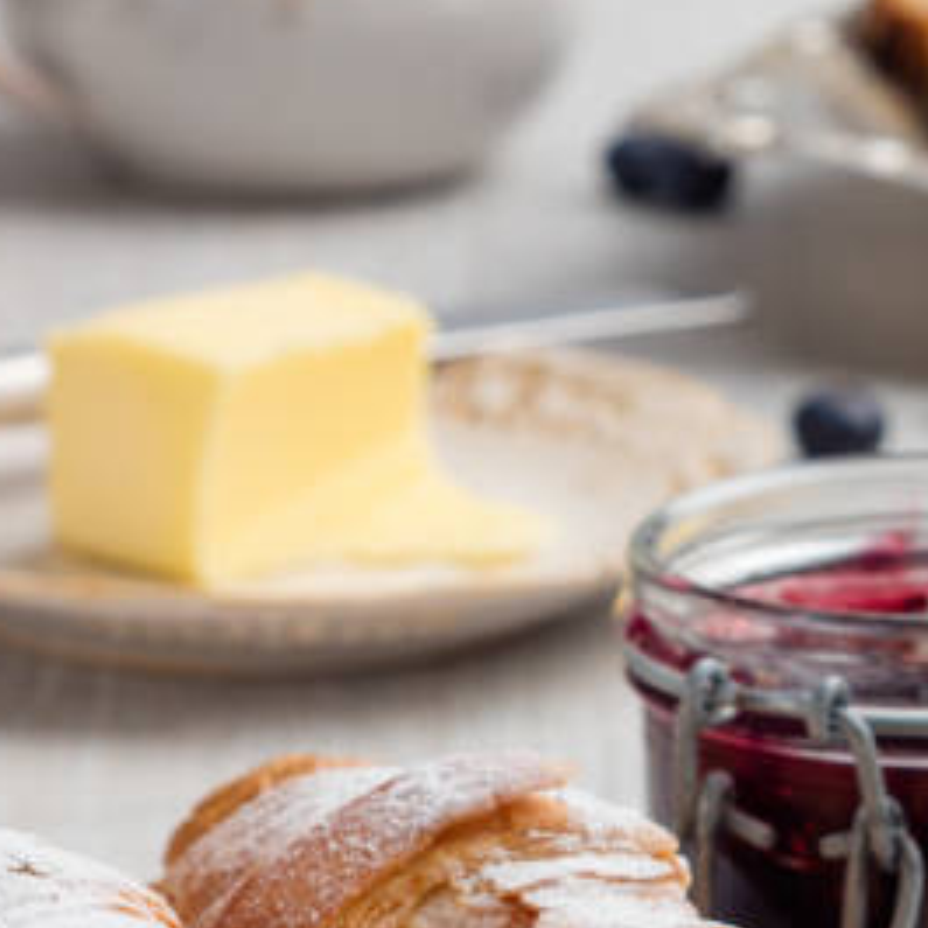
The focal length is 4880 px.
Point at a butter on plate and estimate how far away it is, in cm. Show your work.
Location: (260, 439)
Endpoints: (50, 407), (541, 520)
Apparent size = sqrt((541 - 50)^2 + (520 - 407)^2) = 504 px
True size: about 9.1 cm
Distance = focal length * true size / apparent size = 4880 * 9.1 / 504 = 88.1 cm
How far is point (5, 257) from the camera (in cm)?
116.0
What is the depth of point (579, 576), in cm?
85.6
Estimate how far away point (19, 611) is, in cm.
85.6
